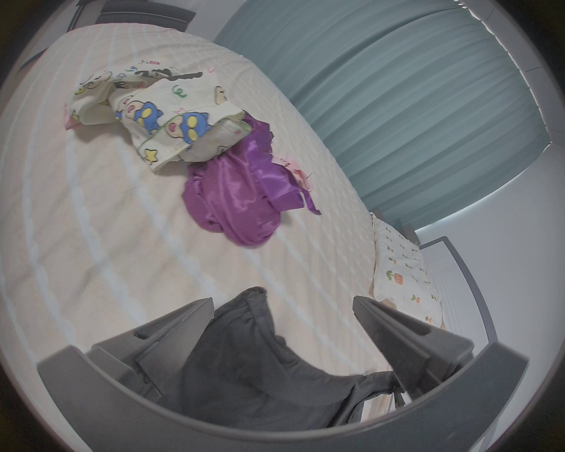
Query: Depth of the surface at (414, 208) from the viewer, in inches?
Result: Roughly 42.8in from the viewpoint.
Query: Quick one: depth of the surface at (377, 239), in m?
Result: Depth: 0.722m.
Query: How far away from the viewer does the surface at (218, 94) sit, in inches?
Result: Approximately 6.3in.
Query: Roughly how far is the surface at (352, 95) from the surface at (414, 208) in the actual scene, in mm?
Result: About 1101mm.
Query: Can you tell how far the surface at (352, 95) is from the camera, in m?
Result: Roughly 0.928m from the viewpoint.
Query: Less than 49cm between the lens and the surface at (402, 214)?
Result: No.
